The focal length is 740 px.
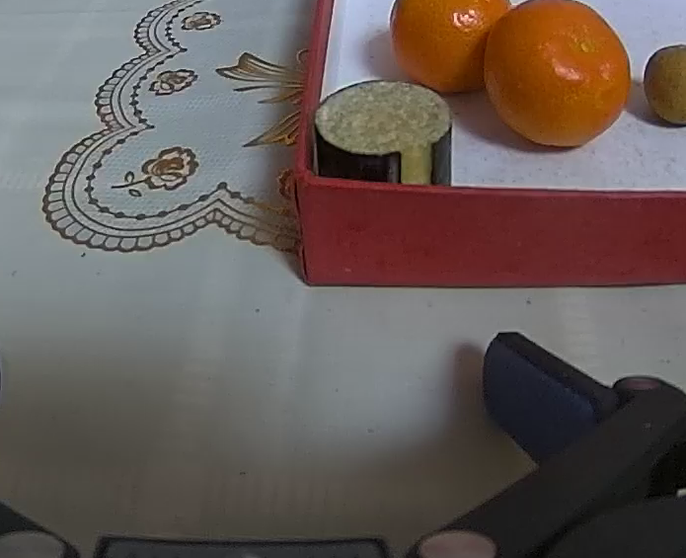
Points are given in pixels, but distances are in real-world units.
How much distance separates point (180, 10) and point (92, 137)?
0.331 feet

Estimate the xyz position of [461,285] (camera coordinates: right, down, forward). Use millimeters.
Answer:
(29, 2, 180)

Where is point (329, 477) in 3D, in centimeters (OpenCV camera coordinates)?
(-0.2, 4.0, 14.5)

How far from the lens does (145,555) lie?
0.063m

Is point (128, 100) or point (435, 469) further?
point (128, 100)

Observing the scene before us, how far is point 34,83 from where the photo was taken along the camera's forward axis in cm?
26.2

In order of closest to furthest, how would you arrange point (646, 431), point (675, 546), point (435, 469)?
point (675, 546)
point (646, 431)
point (435, 469)

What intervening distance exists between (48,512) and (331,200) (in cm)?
9.0

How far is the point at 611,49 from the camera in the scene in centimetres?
19.7

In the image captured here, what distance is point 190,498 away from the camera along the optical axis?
142mm

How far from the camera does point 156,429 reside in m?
0.154

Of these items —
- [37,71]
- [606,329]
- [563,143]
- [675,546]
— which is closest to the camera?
[675,546]

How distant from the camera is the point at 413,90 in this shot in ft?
0.594

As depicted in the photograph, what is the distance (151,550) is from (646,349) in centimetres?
13.4

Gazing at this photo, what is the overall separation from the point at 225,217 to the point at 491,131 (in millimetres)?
86

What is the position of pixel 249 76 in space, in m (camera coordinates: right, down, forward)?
(-0.034, -0.073, 0.258)

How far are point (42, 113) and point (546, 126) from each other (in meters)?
0.174

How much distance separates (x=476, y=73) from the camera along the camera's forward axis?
0.727 feet

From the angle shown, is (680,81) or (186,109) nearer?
(680,81)

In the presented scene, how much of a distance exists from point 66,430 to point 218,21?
19.9 centimetres

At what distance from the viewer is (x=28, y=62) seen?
0.275 m

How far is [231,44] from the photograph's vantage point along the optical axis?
0.276 metres

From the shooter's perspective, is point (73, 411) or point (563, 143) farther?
point (563, 143)
